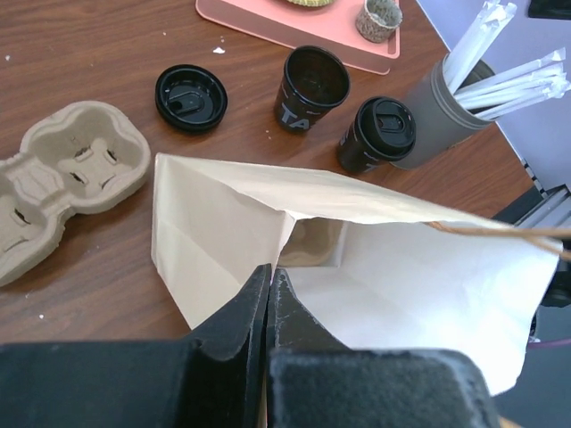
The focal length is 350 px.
The z-distance from the camera to pixel (376,153) is 17.3 inches.
When pixel (81,147) and pixel (488,175) are compared by camera distance, the farther is pixel (488,175).
Checking pixel (454,271) against pixel (494,211), the one with less depth is pixel (454,271).
Looking through the camera, pixel (111,176) is about 15.1 inches away.
From pixel (376,153) to pixel (111,176) it is 12.3 inches.
The z-distance from the camera to pixel (91,234) is 15.3 inches.
The segment joining pixel (494,211) and pixel (81,147) has a length of 25.2 inches.
